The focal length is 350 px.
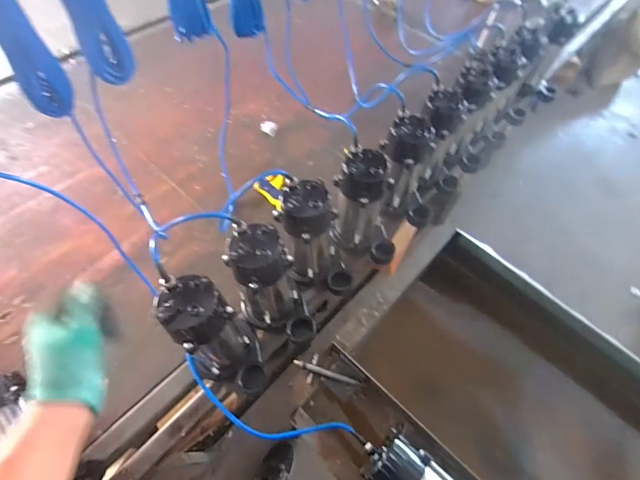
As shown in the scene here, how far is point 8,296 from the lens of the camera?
0.70 m

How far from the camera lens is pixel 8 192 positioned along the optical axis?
828 mm

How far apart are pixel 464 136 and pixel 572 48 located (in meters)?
0.84

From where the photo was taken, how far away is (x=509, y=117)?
1.05 m

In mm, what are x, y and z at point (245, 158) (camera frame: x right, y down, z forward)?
(-198, -216, 927)

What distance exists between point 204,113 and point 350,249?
59.9cm

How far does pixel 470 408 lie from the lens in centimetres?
88.5

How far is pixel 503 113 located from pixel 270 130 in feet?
2.29

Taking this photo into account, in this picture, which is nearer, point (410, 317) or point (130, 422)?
point (130, 422)

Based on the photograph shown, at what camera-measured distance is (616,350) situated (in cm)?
71.2

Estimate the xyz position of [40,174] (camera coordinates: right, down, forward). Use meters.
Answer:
(-0.675, -0.159, 0.846)

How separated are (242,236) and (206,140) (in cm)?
52.0

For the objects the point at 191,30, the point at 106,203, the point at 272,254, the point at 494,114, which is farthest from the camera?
the point at 494,114

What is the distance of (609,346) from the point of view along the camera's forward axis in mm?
713

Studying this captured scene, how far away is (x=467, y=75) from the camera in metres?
0.78

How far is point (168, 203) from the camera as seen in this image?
0.83 m

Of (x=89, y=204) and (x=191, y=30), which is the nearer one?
(x=191, y=30)

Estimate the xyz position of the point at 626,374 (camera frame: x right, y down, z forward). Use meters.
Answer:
(0.646, 0.284, 0.713)

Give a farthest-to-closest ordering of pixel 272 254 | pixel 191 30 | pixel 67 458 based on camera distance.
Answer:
1. pixel 191 30
2. pixel 272 254
3. pixel 67 458

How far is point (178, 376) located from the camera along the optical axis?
63.6cm

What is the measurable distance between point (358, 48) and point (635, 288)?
1.64 m

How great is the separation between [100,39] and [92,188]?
423mm
